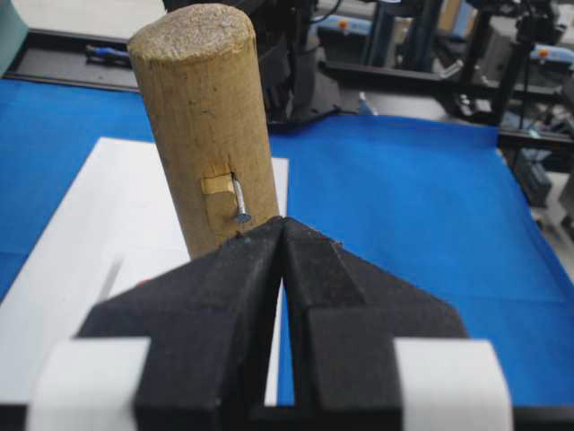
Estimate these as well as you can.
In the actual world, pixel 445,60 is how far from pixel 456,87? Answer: 185.2 cm
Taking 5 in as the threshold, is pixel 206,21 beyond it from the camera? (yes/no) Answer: yes
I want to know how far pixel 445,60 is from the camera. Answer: 263.7 cm
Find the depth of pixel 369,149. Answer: 73.6 cm
